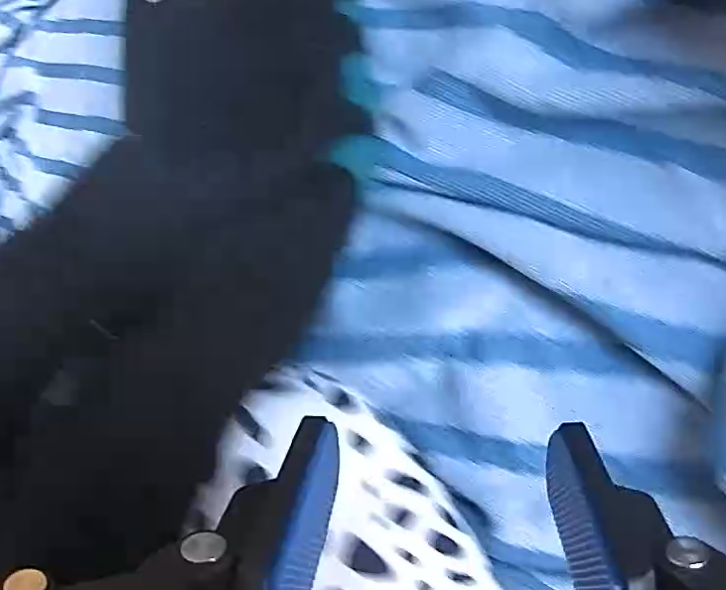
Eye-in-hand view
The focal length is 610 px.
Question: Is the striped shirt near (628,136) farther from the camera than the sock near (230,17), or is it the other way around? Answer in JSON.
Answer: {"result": "sock"}

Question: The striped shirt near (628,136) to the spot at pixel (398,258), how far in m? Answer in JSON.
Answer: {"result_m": 0.099}

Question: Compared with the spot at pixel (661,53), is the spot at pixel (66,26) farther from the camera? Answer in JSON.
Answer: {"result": true}

